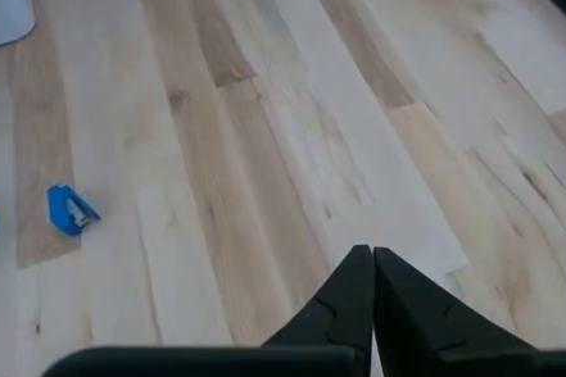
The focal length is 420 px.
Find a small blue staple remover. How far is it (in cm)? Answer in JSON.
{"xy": [73, 214], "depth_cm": 31.0}
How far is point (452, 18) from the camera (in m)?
0.425
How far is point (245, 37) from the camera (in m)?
0.416
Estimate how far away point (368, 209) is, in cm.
32.3
